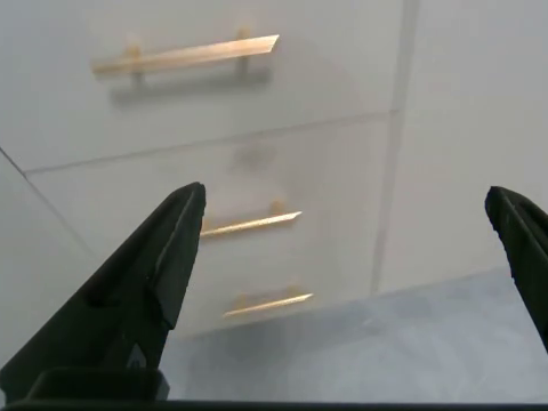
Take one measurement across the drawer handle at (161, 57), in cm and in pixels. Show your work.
Actual span ≈ 17.4 cm
Endpoints: (96, 62), (272, 49)
Span in pixels = √((272 − 96)² + (62 − 49)²) = 176 px
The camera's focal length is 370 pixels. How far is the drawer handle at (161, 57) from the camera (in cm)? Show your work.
Distance = focal length × actual span / span in pixels = 370 × 17.4 / 176 = 36.6 cm
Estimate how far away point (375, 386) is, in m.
0.830
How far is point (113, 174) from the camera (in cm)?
45.6
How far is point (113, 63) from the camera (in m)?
0.363
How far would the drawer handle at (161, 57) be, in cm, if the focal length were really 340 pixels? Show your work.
Distance = focal length × actual span / span in pixels = 340 × 17.4 / 176 = 33.6 cm
